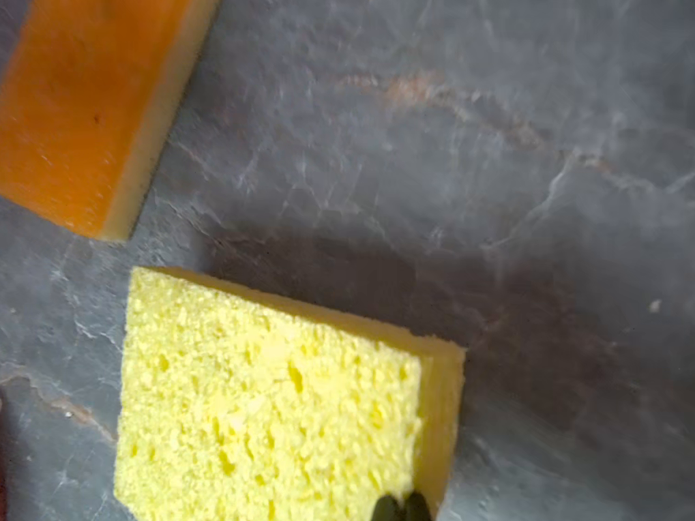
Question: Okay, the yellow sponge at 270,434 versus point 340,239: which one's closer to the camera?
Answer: yellow sponge at 270,434

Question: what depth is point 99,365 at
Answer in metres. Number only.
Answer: 0.197

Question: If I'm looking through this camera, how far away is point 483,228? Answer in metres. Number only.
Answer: 0.155

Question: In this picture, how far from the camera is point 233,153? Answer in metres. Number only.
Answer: 0.190

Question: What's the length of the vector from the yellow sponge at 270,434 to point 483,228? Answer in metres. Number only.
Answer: 0.092

